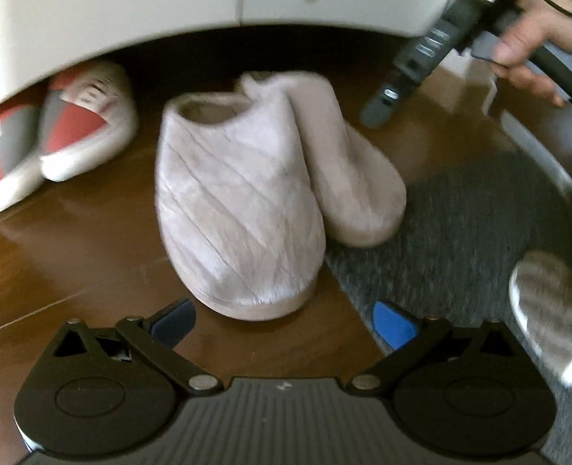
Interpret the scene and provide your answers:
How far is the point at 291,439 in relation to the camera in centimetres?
4.3

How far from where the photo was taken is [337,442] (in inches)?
1.62

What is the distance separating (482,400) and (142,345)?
96 millimetres

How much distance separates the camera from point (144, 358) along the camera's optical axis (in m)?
0.070

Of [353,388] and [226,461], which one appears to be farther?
[353,388]

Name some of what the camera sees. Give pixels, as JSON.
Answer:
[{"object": "wood floor", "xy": [81, 253]}, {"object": "striped shoe", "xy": [546, 310]}, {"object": "white cabinet", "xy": [99, 26]}, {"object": "pink slippers", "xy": [241, 201]}, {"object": "rug", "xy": [452, 235]}]

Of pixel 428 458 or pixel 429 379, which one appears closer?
pixel 428 458

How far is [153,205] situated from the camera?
0.755ft

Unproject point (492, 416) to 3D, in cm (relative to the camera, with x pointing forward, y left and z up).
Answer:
(3.7, -4.5, -3.9)

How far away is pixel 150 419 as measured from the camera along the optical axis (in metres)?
0.044

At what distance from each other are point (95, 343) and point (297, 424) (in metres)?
0.067

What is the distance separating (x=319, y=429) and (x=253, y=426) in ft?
0.044

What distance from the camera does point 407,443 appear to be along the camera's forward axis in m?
0.038

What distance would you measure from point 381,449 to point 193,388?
0.045 m

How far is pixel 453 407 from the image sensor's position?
4.4 centimetres

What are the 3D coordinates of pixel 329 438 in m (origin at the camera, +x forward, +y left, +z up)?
(0.043, -0.008, -0.040)

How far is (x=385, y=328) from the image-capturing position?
0.121m
